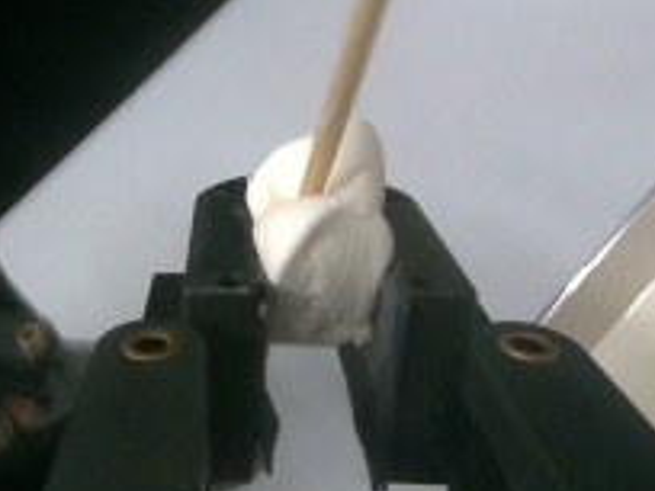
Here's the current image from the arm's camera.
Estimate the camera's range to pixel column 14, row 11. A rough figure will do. 0.72 metres
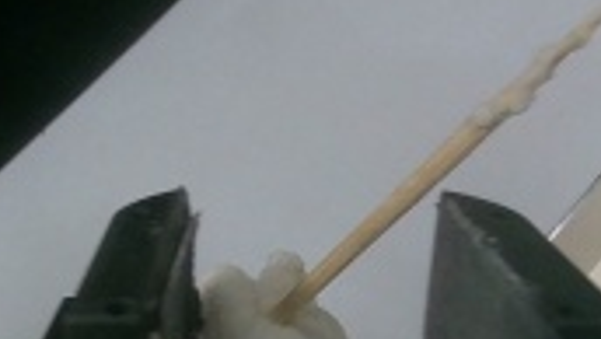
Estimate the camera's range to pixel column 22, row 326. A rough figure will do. 0.33 metres
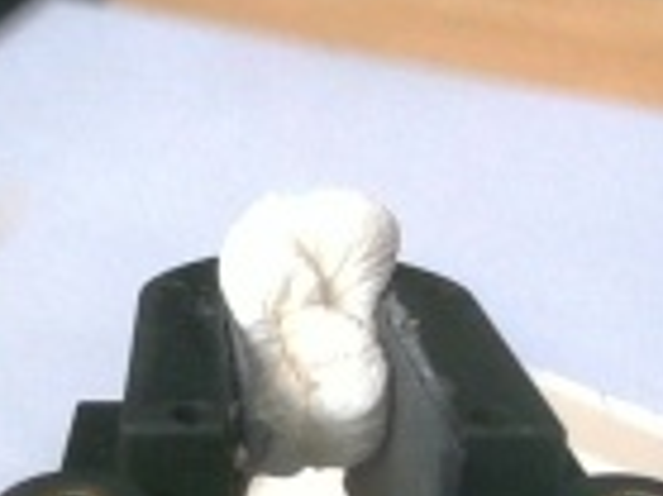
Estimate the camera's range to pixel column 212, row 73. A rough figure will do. 0.46 metres
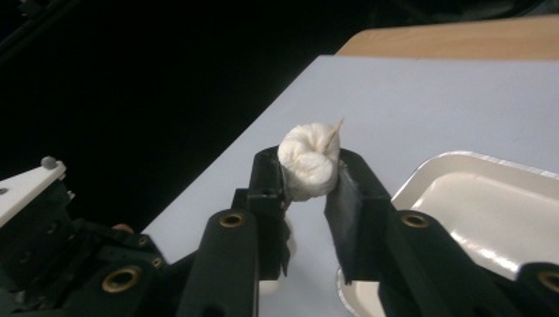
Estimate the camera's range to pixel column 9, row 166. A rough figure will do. 0.70 metres
